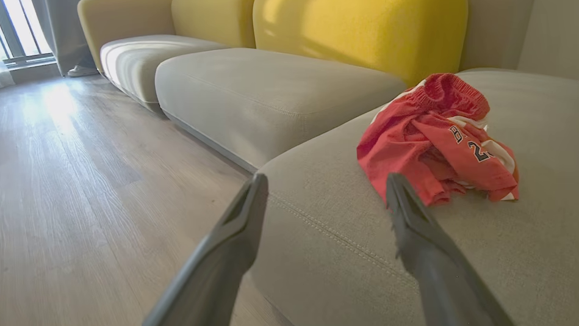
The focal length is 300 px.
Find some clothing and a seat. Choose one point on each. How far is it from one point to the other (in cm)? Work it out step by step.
Clothing: at (435, 137), depth ≈ 37.6 cm
Seat: at (556, 241), depth ≈ 33.8 cm
Offset in the image plane ≈ 17.8 cm
Depth offset = 37.6 - 33.8 = 3.8 cm
Straight-line distance = sqrt(offset in the image plane^2 + depth offset^2) = sqrt(17.8^2 + 3.8^2) = 18.2 cm
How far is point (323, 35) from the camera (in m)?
1.366
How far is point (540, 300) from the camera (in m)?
0.288
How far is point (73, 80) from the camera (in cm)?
255.6
